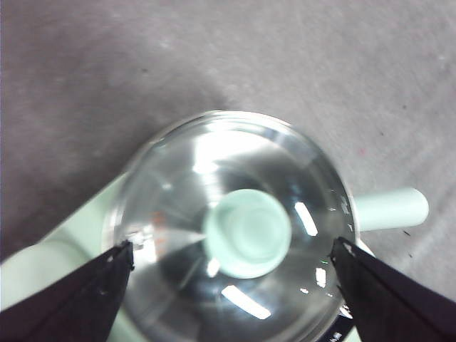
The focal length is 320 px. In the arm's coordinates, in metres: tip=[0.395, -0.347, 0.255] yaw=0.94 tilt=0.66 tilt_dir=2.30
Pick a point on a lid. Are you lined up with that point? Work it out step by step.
Lid: at (231, 208)
Going straight down, the gripper lands at: (220, 253)
Error right in the picture ≈ 0.005 m
Error up in the picture ≈ 0.024 m
Picture right, in the arm's axes = (cos(yaw), sin(yaw)) = (cos(0.94), sin(0.94)) = (0.590, 0.808)
Picture up, in the arm's axes = (-sin(yaw), cos(yaw)) = (-0.808, 0.590)
Move = error right * picture right + error up * picture up = 0.005 * (0.590, 0.808) + 0.024 * (-0.808, 0.590) = (-0.016, 0.018) m
Target = tip + move = (0.395, -0.347) + (-0.016, 0.018) = (0.379, -0.329) m
Length of the move = sqrt((-0.016)^2 + 0.018^2) = 0.024 m
Lined up (within 0.02 m)? 0.024 >= 0.02, so no
